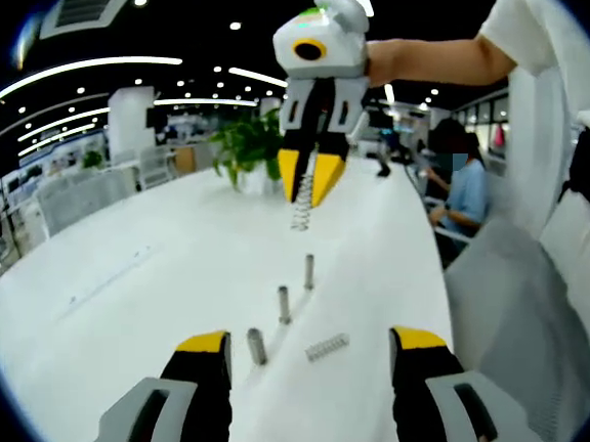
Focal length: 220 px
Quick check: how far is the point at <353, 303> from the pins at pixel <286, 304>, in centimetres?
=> around 10.6 cm
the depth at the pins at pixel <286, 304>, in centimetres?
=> around 24.8 cm
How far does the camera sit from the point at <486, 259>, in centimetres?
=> around 24.9 cm
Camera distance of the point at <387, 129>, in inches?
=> around 150.8 in
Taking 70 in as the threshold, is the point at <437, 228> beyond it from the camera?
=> no
